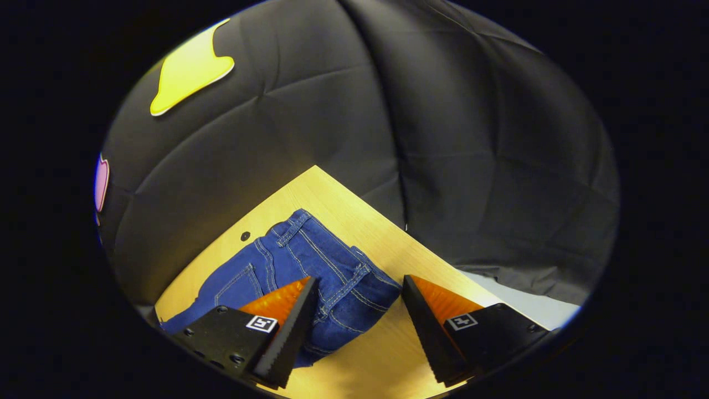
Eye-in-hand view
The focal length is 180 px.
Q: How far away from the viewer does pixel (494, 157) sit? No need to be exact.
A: Approx. 33 centimeters
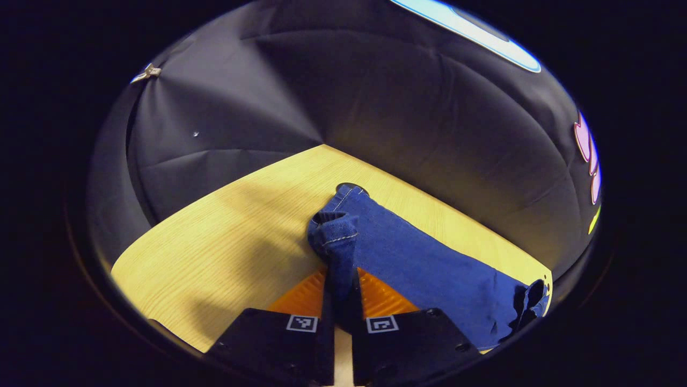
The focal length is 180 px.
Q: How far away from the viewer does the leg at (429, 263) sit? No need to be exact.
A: Approx. 18 centimeters
